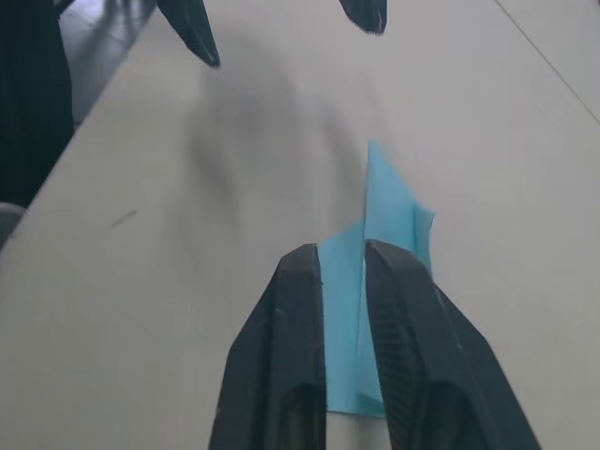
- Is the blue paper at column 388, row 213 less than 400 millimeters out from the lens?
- Yes
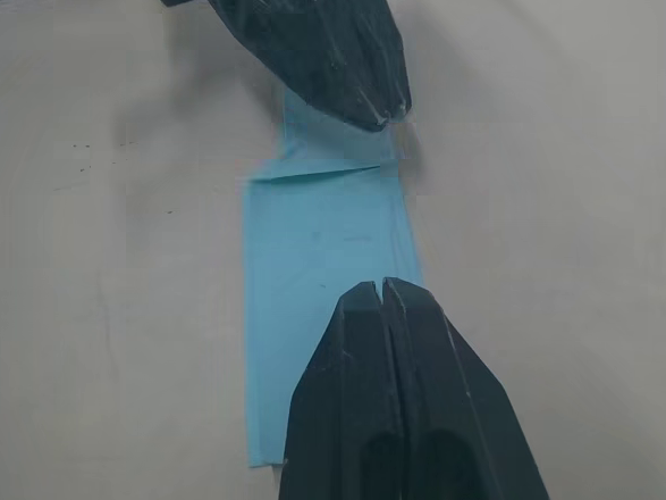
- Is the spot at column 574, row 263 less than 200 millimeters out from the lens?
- Yes
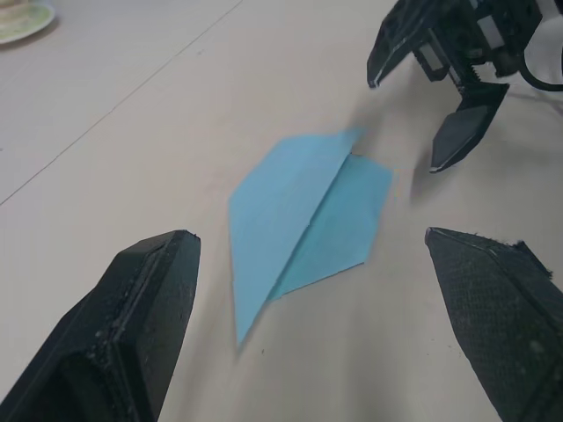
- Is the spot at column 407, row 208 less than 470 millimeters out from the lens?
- Yes
